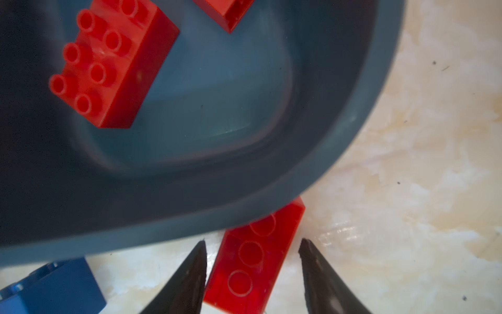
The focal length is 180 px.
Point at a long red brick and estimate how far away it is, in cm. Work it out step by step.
Pixel: (252, 269)
Endpoints: (223, 238), (282, 262)
Apparent size = sqrt((282 - 223)**2 + (262 - 238)**2) = 64 px
Actual size ~ 3.1 cm
Depth = focal length * actual size / apparent size = 180 * 3.1 / 64 = 8.7 cm
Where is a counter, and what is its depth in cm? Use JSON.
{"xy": [407, 190], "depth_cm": 9.9}
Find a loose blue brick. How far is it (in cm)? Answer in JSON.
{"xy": [52, 285], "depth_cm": 10.3}
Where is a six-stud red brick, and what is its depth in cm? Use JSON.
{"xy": [108, 65], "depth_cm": 8.6}
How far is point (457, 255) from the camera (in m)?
0.10
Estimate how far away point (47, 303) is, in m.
0.10
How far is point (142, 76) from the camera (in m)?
0.10
